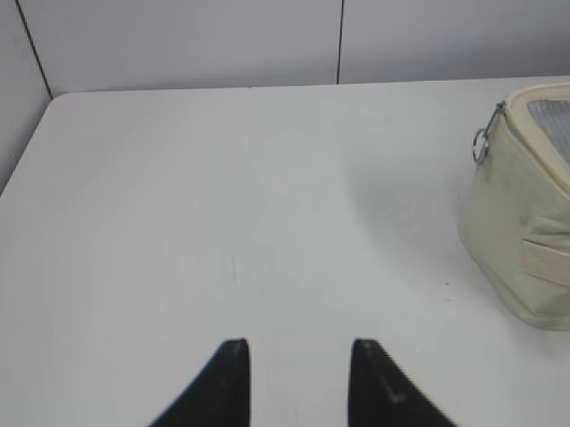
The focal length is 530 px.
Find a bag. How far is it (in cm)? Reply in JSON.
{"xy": [545, 228], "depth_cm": 38.6}
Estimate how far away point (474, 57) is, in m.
0.755
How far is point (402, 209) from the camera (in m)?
0.536
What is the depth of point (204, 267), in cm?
48.8
